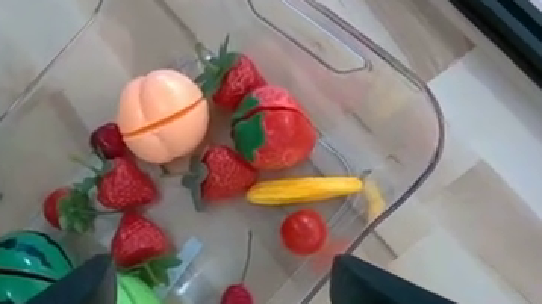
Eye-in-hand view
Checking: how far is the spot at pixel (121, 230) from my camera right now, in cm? approximately 27.0 cm
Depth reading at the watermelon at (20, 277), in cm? approximately 23.2 cm
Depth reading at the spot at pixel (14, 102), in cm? approximately 32.2 cm
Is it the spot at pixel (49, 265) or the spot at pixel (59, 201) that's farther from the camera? the spot at pixel (59, 201)
